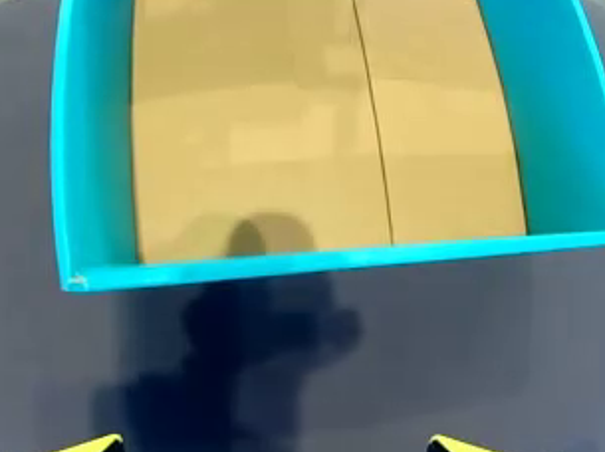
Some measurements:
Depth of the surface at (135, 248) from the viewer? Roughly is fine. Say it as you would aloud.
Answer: thirty-two centimetres
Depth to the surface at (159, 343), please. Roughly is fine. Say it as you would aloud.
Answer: thirty-three centimetres
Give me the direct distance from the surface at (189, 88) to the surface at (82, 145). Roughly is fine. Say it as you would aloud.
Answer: fourteen centimetres
